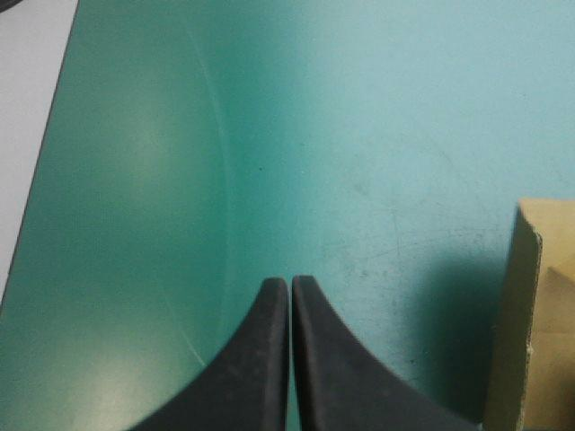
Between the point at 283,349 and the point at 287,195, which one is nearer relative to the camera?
the point at 283,349

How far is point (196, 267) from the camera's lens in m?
0.40

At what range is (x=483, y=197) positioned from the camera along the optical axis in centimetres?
41.2

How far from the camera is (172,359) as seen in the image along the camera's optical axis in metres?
0.37

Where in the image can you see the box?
[530,314]

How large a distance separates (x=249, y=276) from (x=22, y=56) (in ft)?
1.14

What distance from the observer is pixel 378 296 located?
38.6cm

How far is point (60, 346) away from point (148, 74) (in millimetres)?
275

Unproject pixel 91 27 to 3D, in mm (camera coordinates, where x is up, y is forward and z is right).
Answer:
(183, 494, -212)

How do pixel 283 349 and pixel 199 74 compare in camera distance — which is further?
pixel 199 74

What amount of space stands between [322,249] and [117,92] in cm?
26.7

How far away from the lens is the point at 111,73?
47.2 centimetres

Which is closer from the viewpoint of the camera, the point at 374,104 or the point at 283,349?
the point at 283,349

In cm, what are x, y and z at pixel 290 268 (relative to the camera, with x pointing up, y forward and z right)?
(-6.7, 39.6, 0.6)

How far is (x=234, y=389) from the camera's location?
69mm

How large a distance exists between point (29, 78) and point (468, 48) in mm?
462

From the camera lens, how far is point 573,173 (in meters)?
0.42

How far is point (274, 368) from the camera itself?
0.251ft
